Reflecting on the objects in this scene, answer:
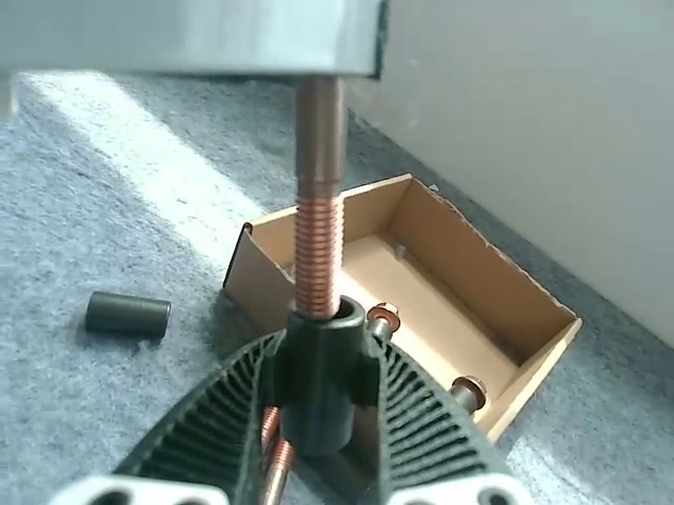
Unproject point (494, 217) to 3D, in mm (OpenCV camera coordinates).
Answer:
(143, -35, 468)

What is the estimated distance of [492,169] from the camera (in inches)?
17.92

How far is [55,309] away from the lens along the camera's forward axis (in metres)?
0.220

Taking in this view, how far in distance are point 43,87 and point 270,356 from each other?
32.9 cm

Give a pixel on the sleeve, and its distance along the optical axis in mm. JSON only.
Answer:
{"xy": [320, 382], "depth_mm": 112}

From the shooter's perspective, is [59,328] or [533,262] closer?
[59,328]

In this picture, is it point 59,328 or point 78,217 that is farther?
point 78,217

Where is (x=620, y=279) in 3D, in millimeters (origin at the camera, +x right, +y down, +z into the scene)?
(242, 24, 425)

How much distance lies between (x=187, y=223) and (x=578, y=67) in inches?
12.79

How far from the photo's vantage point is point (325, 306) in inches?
4.24

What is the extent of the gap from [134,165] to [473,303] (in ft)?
0.814

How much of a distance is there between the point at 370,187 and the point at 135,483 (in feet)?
0.839

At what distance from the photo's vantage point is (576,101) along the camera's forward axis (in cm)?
39.2

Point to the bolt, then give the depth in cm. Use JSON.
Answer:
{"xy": [318, 200], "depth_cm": 9.8}

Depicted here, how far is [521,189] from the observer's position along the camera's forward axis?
44.6 centimetres

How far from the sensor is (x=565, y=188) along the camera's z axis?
42.4 centimetres

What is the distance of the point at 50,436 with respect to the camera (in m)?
0.182

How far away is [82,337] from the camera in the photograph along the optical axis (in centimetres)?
21.6

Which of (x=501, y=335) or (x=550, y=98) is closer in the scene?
(x=501, y=335)
